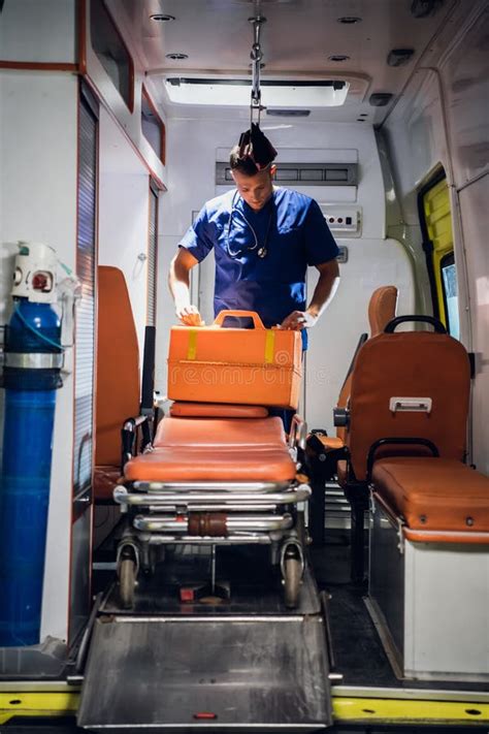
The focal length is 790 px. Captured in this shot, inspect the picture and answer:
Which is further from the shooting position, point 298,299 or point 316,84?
point 316,84

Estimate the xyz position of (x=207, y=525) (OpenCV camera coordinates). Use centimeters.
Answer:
(-15, 64, 318)

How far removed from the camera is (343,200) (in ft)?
22.7

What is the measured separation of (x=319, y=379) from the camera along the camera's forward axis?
22.8 feet

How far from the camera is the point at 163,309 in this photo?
7.00m

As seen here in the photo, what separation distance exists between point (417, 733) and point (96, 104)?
302 cm

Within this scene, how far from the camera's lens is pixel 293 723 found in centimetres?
273

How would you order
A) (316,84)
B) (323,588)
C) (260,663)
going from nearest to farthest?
(260,663)
(323,588)
(316,84)

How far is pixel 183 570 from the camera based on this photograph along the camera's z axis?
3803 mm

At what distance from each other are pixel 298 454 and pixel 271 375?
51 cm

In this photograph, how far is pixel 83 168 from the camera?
3521 mm

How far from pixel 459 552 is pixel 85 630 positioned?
1.70m

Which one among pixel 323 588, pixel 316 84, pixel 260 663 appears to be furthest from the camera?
pixel 316 84

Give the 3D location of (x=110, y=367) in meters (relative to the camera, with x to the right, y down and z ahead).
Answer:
(-0.78, 0.00, 4.64)

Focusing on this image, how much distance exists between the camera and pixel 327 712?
9.09 feet

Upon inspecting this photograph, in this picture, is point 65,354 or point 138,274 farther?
point 138,274

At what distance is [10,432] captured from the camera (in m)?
3.20

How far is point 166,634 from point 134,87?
3.57 m

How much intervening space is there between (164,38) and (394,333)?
2338 millimetres

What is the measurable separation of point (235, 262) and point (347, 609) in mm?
2074

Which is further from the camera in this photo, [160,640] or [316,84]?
[316,84]

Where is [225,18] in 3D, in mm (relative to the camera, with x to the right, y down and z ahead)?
(-107, -1961, 4461)

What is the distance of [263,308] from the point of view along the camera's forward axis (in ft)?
15.5
